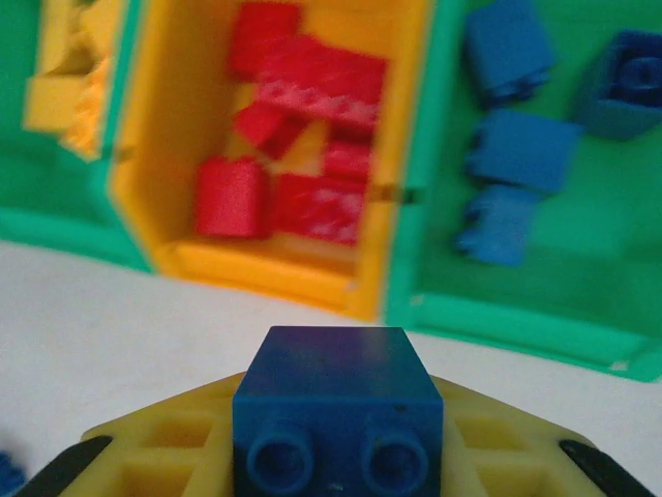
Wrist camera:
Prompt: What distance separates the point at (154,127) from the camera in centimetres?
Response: 17.9 cm

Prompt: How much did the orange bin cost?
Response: I can't tell what the orange bin cost from a photo.

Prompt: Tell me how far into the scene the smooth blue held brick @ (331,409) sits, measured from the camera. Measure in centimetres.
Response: 6.0 cm

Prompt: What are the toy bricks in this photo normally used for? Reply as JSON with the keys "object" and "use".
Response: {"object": "toy bricks", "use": "building things by fitting them together"}

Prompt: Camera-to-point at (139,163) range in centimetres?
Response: 17.5 cm

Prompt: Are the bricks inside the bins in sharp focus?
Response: No, the bricks in the bins look blurry.

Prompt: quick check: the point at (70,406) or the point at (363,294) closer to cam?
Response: the point at (363,294)

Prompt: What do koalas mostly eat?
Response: Koalas mostly eat eucalyptus leaves.

